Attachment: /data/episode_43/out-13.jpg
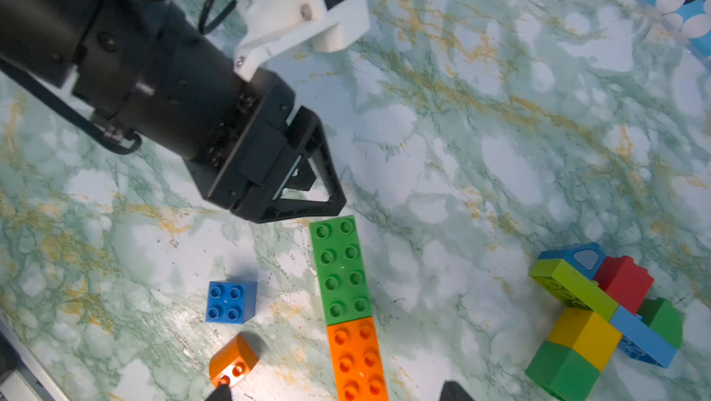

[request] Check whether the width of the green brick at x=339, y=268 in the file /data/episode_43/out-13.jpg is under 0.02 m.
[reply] no
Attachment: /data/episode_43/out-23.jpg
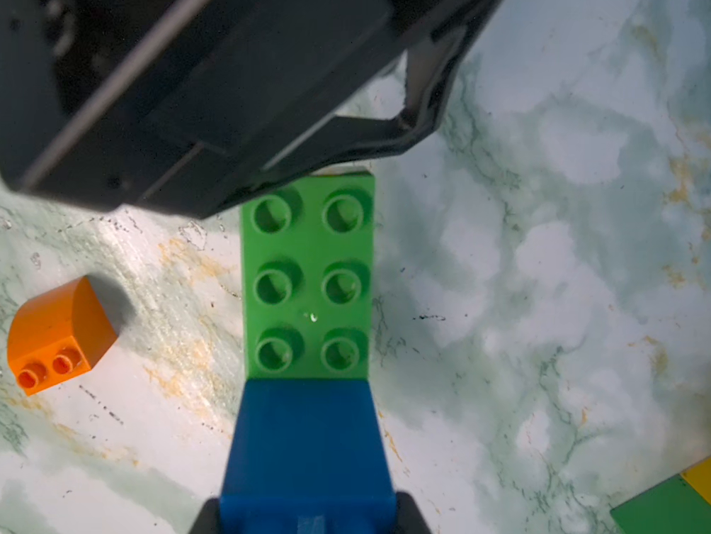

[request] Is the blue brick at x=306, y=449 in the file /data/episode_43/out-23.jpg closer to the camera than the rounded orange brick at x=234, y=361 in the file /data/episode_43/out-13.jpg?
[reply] yes
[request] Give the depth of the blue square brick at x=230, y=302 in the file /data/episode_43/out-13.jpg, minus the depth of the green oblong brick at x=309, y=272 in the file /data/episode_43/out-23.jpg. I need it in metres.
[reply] 0.127 m
